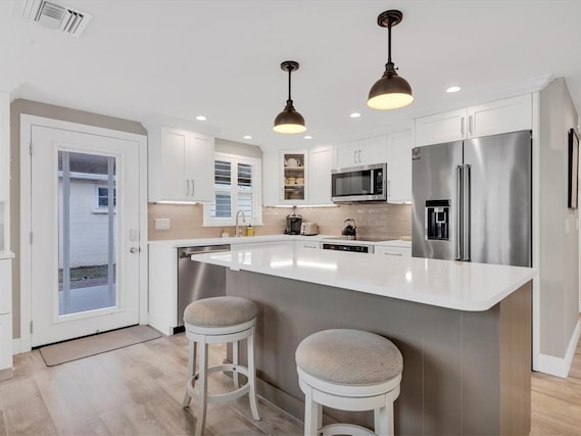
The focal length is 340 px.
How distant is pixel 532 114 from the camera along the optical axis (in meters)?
2.74

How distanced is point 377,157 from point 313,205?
1254 mm

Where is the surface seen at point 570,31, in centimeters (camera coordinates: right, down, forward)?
(168, -112, 200)

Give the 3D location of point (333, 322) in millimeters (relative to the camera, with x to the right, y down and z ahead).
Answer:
(241, 583, 1874)

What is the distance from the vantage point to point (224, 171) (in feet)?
15.7

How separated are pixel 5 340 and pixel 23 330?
0.61 m

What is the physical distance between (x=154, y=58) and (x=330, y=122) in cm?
212

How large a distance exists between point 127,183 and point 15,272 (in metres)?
1.32

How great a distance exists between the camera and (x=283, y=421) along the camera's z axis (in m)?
2.05

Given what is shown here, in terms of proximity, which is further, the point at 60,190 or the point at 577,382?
the point at 60,190

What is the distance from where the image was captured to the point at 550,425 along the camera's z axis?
202 centimetres

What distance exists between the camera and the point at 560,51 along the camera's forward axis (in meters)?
2.24

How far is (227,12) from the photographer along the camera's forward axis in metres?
1.84

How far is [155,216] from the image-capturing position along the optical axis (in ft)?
13.3

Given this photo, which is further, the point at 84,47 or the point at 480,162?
the point at 480,162

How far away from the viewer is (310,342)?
1.52m

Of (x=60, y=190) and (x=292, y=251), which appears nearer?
(x=292, y=251)

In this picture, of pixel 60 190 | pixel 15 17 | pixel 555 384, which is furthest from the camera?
pixel 60 190

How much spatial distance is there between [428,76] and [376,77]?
0.41 metres

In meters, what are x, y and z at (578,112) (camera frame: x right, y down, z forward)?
(3.08, -1.13, 3.56)

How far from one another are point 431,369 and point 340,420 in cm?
66

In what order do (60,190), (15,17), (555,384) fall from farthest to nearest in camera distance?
(60,190), (555,384), (15,17)

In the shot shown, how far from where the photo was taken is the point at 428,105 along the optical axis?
3.28 meters
